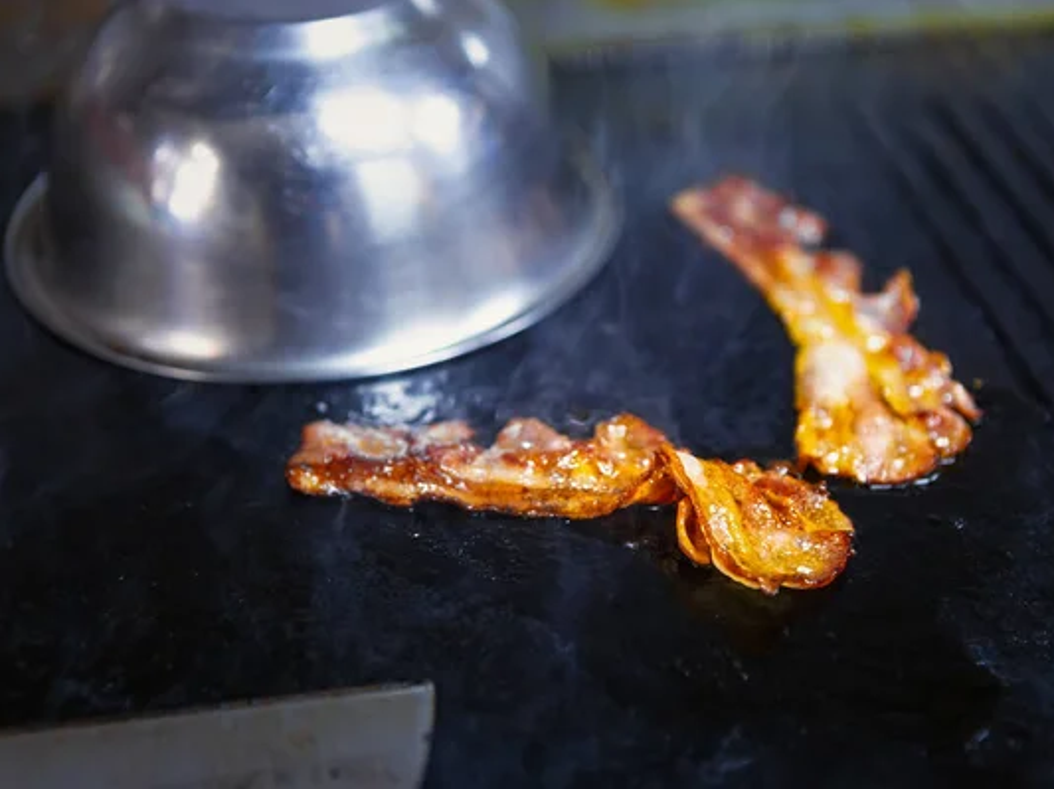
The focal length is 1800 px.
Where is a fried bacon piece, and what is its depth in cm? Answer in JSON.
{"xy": [592, 487], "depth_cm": 49.2}
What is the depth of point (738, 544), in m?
0.47
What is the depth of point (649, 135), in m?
0.67
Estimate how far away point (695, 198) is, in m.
0.62
